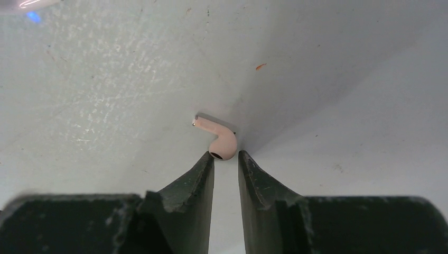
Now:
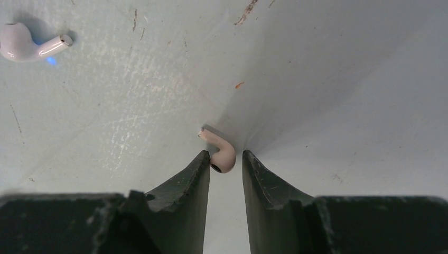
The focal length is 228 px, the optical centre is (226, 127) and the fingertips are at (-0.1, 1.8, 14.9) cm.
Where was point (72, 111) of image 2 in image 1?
[57, 83]
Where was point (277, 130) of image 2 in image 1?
[288, 119]
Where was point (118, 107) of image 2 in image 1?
[116, 82]
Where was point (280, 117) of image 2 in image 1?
[294, 105]
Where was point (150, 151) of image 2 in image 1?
[148, 134]
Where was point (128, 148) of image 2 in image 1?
[123, 129]
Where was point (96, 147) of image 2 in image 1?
[83, 127]
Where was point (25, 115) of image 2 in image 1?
out of view
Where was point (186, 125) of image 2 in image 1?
[193, 107]
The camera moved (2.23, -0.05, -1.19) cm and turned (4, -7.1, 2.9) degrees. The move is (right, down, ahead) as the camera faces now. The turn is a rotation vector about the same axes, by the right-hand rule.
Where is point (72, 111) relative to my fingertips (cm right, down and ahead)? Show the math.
In image 1: (57, 83)
Lens distortion: small
Corrected for the turn = (57, 83) rotated by (-4, 7.1, -2.9) degrees = (97, 109)
Disparity in x = 97 - 72 = 25 px
Pixels from centre = 97 - 226 = -129 px
Depth = (focal length × move right - pixels from centre × move ahead) / disparity = (228 × 2.23 - (-129) × (-1.19)) / 25 = (508.44 - 153.51) / 25 = 354.93 / 25 = 14.2 cm
Right of the camera = (x - centre x) × depth / focal length = (72 - 226) × 14.2 / 228 = -9.6 cm
Down from the camera = (y - centre y) × depth / focal length = (111 - 127) × 14.2 / 228 = -1.0 cm
From the fingertips = (right, down, depth) - fingertips = (-9.6, -1.0, 14.2) - (-0.1, 1.8, 14.9) = (-9.5, -2.8, -0.7) cm
Is that point where the fingertips would close? no
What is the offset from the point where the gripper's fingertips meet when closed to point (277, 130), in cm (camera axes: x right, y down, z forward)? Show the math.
In image 1: (288, 119)
Lens distortion: small
Corrected for the turn = (288, 119) rotated by (-4, 7.1, -2.9) degrees = (319, 131)
Disparity in x = 319 - 277 = 42 px
Pixels from centre = 319 - 226 = 93 px
Depth = (focal length × move right - pixels from centre × move ahead) / disparity = (228 × 2.23 - 93 × (-1.19)) / 42 = (508.44 - (-110.67)) / 42 = 619.11 / 42 = 14.7 cm
Right of the camera = (x - centre x) × depth / focal length = (277 - 226) × 14.7 / 228 = 3.3 cm
Down from the camera = (y - centre y) × depth / focal length = (130 - 127) × 14.7 / 228 = 0.2 cm
From the fingertips = (right, down, depth) - fingertips = (3.3, 0.2, 14.7) - (-0.1, 1.8, 14.9) = (3.4, -1.6, -0.2) cm
Is that point where the fingertips would close? maybe
